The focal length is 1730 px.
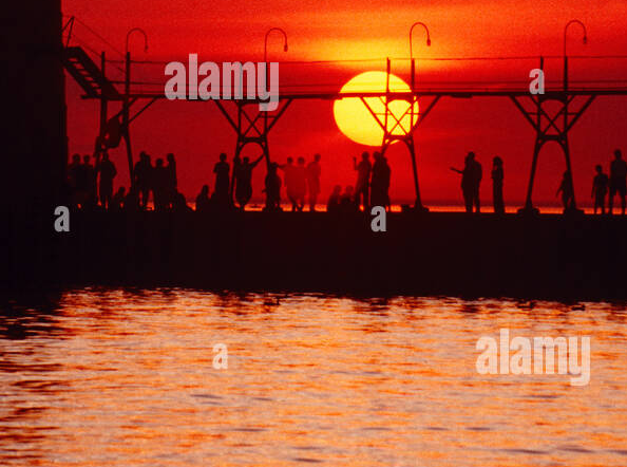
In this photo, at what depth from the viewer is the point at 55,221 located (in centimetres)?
4968

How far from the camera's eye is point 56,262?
50124 millimetres

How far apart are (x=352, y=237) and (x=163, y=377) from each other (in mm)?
19072

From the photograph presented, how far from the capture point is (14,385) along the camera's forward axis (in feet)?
91.0

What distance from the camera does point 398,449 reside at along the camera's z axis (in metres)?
21.8

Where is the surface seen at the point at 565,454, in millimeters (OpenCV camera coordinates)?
(3063, 2689, 21513)

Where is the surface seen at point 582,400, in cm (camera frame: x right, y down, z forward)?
(408, 253, 2678)

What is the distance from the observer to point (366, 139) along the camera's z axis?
5487 centimetres

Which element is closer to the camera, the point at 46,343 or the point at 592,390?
the point at 592,390

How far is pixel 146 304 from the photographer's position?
44363 millimetres

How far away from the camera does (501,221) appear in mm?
45792

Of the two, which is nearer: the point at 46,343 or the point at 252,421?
the point at 252,421

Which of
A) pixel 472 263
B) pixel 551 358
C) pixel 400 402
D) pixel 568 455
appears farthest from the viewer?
pixel 472 263

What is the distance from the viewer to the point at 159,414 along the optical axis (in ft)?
81.3

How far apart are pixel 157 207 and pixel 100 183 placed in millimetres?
2153

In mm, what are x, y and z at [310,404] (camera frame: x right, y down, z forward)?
(-45, 2549, 26167)

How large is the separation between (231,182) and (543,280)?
33.1 feet

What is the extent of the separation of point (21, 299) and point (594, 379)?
69.2 feet

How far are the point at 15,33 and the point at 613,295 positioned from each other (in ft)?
61.3

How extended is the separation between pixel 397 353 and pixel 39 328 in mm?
8826

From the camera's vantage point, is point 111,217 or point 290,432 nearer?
point 290,432

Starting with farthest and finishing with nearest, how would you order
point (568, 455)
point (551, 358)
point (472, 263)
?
1. point (472, 263)
2. point (551, 358)
3. point (568, 455)

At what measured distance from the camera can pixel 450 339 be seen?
3545 cm
